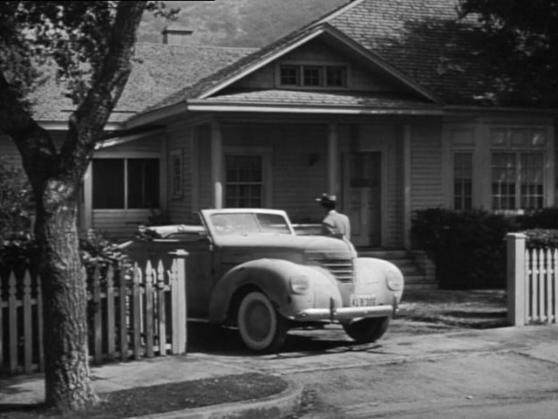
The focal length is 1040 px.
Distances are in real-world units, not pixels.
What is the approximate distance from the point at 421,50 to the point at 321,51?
3.56 metres

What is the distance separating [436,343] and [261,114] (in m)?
9.36

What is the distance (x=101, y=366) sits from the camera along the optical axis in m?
11.2

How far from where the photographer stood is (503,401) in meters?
9.92

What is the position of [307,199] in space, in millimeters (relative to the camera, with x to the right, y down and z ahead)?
(651, -230, 23890)

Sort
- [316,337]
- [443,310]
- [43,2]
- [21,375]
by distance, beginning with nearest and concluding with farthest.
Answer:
1. [43,2]
2. [21,375]
3. [316,337]
4. [443,310]

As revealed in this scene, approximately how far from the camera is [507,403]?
975cm

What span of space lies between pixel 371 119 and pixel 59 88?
7.72 m

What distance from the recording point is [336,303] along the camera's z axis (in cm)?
1215

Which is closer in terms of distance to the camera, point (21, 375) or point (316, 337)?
point (21, 375)

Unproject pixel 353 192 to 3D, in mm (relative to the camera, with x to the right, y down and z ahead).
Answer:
(1709, -390, 23857)

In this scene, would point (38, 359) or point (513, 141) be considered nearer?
point (38, 359)

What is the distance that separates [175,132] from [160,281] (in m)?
12.9

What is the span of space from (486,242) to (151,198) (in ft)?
28.3

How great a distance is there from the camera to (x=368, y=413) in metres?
9.30

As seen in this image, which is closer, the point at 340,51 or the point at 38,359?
the point at 38,359

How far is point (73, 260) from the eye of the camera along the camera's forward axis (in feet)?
29.1

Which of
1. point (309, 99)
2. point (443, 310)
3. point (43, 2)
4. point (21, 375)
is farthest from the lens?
point (309, 99)

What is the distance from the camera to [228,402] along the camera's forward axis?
9.23 meters

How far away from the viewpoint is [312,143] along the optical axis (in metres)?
23.9

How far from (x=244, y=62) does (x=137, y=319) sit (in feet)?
36.7

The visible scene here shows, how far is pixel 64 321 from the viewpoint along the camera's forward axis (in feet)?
28.8

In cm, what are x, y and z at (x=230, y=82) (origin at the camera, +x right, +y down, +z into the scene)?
(-97, -254, 2086)
